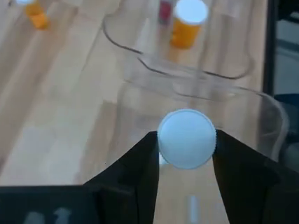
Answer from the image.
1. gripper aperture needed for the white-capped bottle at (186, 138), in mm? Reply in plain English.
The width across the white-capped bottle at (186, 138) works out to 25 millimeters.
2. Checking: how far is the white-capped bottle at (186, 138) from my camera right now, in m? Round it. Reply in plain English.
The camera is separated from the white-capped bottle at (186, 138) by 0.10 meters.
